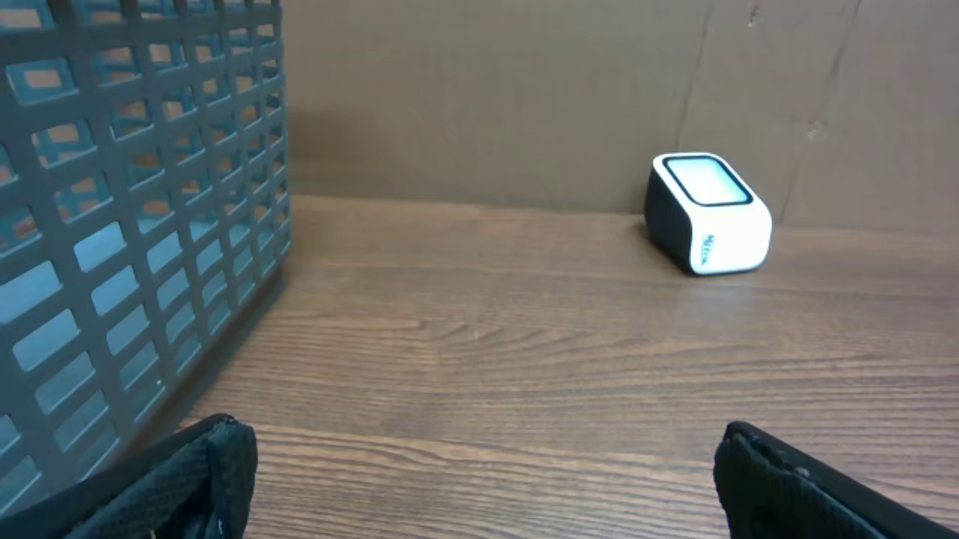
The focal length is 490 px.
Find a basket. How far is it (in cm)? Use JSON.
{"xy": [150, 225], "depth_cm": 24.9}
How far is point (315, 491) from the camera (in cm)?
26.9
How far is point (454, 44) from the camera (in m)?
0.549
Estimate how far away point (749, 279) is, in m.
0.482
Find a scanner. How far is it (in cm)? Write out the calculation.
Position in the image: (706, 213)
Edge pixels: (645, 214), (770, 214)
Span in the image = 770 - 645 = 125 px
Actual span ~ 12.2 cm
Distance = focal length * actual span / span in the image = 490 * 12.2 / 125 = 47.8 cm
